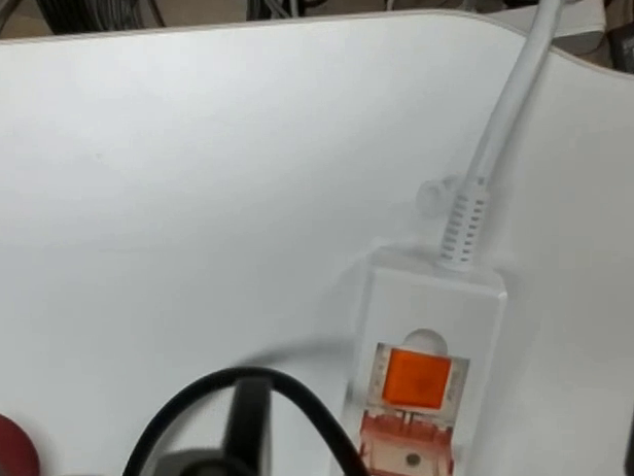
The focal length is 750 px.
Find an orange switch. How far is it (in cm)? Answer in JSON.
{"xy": [419, 371], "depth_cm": 26.9}
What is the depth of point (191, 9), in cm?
99.0
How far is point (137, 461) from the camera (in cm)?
32.2
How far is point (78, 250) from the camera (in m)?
0.305
